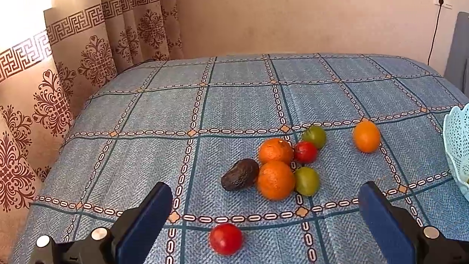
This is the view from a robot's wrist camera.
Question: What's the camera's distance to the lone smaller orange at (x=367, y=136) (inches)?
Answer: 10.5

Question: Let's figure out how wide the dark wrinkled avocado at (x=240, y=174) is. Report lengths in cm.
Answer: 2.6

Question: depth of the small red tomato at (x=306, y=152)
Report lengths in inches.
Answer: 10.3

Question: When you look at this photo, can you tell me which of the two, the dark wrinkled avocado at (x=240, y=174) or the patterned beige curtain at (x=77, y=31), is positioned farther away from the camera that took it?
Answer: patterned beige curtain

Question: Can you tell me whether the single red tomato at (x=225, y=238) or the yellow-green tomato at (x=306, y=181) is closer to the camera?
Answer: single red tomato

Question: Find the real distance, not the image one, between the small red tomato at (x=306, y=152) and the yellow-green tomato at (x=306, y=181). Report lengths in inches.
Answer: 1.7

